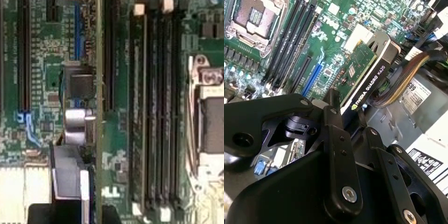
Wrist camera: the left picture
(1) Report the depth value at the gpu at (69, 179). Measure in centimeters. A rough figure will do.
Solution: Approx. 15 centimeters.
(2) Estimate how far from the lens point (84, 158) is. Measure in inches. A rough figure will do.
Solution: Approx. 6 inches.
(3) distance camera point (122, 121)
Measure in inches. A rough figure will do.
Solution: Approx. 13 inches.
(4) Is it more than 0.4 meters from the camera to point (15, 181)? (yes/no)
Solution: No.
